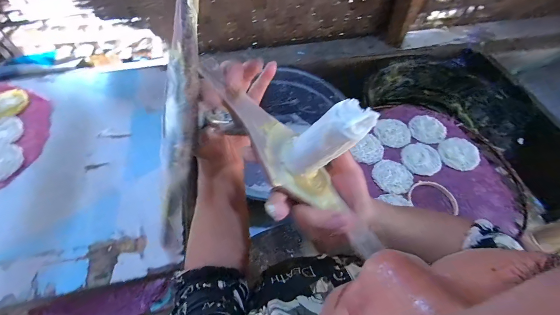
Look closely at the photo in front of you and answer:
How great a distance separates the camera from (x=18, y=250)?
0.430 metres

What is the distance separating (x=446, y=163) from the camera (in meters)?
0.559

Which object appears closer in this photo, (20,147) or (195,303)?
(195,303)

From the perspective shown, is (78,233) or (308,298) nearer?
(308,298)

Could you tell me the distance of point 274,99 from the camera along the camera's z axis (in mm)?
870

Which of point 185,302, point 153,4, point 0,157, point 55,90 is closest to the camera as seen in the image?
point 185,302

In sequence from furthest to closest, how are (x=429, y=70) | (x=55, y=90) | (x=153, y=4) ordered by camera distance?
1. (x=429, y=70)
2. (x=153, y=4)
3. (x=55, y=90)

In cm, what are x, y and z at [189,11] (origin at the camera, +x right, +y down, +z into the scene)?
(-7.5, -12.1, 21.8)

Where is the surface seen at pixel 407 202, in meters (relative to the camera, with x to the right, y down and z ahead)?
(0.250, 0.088, 0.512)

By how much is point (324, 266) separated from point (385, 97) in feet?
2.328

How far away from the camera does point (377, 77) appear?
0.870 metres

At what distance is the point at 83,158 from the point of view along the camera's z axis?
532 mm

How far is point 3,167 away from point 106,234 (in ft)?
0.889

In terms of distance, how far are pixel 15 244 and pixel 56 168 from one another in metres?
0.147

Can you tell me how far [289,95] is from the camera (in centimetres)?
83.7

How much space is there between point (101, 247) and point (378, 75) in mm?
862

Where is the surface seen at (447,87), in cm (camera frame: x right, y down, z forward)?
(53.0, -22.1, 83.0)

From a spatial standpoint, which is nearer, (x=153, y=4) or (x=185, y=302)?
(x=185, y=302)

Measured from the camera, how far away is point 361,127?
18.6 centimetres

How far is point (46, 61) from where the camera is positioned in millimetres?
887

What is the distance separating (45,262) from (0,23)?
2.568 ft

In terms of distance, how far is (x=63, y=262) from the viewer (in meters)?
0.425

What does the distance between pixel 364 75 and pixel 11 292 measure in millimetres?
980
